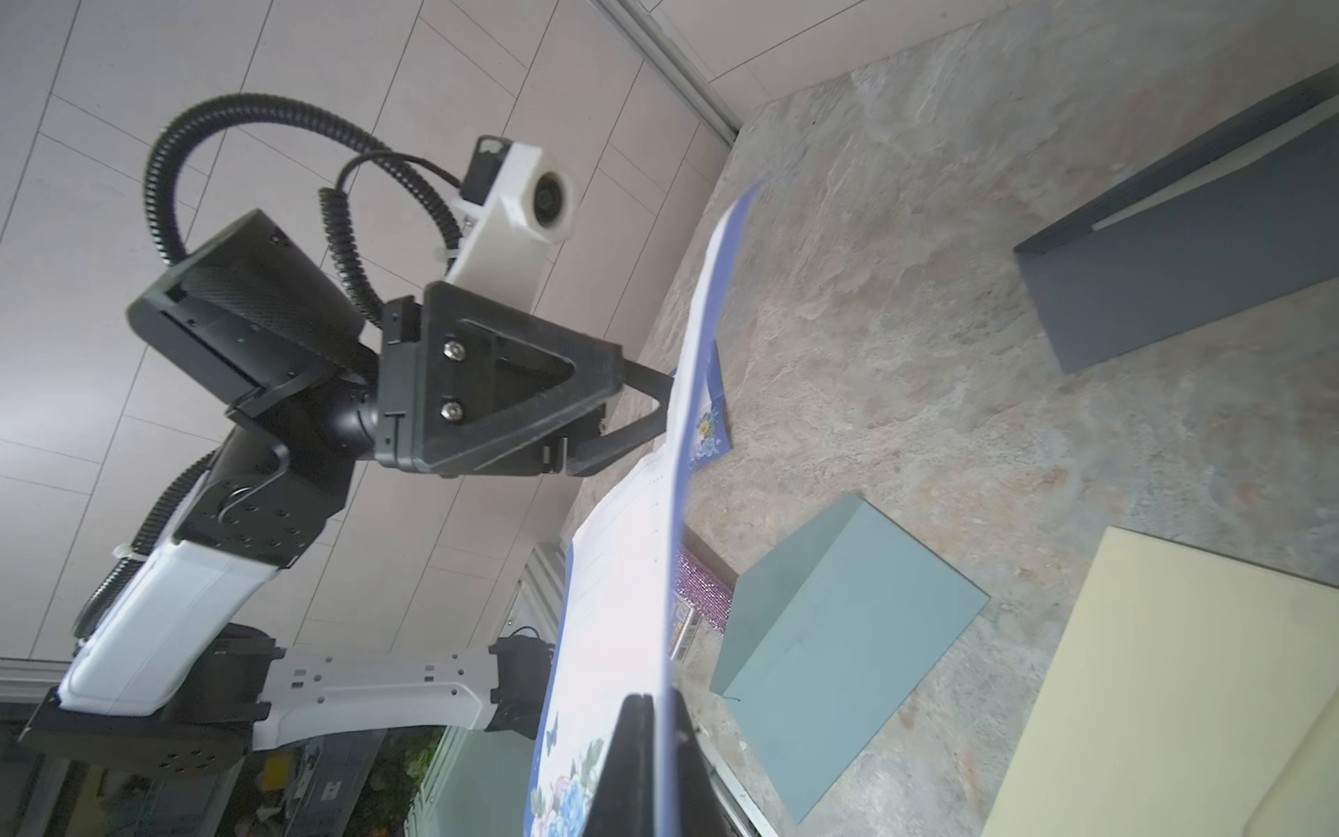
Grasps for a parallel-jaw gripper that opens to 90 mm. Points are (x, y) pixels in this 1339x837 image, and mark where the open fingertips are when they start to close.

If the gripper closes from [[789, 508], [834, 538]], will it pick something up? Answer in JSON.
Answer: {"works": false, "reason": "off_balance"}

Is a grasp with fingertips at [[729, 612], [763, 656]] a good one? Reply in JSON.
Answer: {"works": true}

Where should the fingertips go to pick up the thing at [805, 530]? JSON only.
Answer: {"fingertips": [[752, 557], [759, 647]]}

